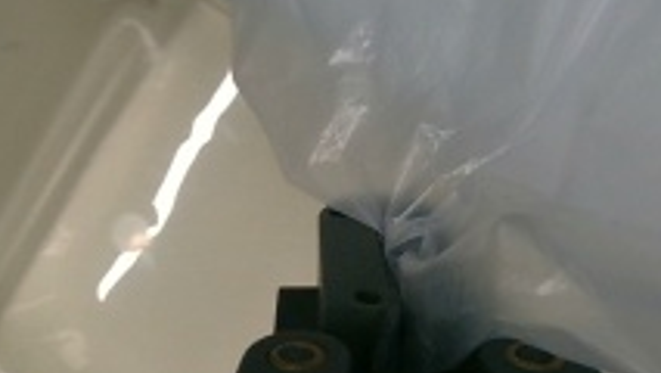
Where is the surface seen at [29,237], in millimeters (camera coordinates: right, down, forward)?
(-119, 20, 263)

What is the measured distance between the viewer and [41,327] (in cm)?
26.4

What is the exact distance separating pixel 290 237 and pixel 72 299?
93 millimetres

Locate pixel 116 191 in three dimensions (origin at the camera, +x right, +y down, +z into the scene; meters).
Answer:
(-0.081, 0.002, 0.254)

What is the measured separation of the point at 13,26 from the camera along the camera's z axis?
8.40 inches

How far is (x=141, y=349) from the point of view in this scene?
0.837ft

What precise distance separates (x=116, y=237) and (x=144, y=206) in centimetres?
1.7

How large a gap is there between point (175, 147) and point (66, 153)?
45mm

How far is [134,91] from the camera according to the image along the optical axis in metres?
0.251

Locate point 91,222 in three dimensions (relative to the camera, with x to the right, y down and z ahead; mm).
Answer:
(-92, 14, 257)

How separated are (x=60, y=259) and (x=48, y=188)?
0.028m

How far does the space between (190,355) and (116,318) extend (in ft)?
0.109

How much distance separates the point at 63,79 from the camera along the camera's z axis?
24.7cm

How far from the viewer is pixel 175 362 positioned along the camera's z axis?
252 mm

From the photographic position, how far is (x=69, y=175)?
10.15 inches

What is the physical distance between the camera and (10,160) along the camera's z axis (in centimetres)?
25.0

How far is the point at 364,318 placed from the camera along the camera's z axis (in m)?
0.083
